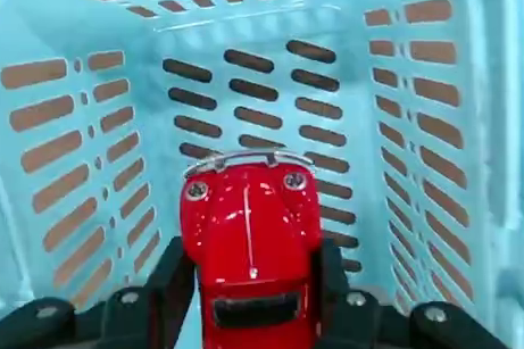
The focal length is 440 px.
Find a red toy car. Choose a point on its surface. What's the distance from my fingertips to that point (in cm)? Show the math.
Where the fingertips would meet: pixel (257, 259), depth ≈ 15.6 cm
Red toy car: pixel (249, 213), depth ≈ 12.9 cm
Ahead = object depth − fingertip depth = 12.9 − 15.6 = -2.7 cm
Right of the fingertips ≈ -0.1 cm
Down from the fingertips ≈ -2.3 cm
Straight-line distance = √(ahead² + right² + down²) = √((-2.7)² + (-0.1)² + (-2.3)²) = 3.5 cm
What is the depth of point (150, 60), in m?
0.329
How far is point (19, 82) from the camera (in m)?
0.206
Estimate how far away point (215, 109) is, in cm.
33.7
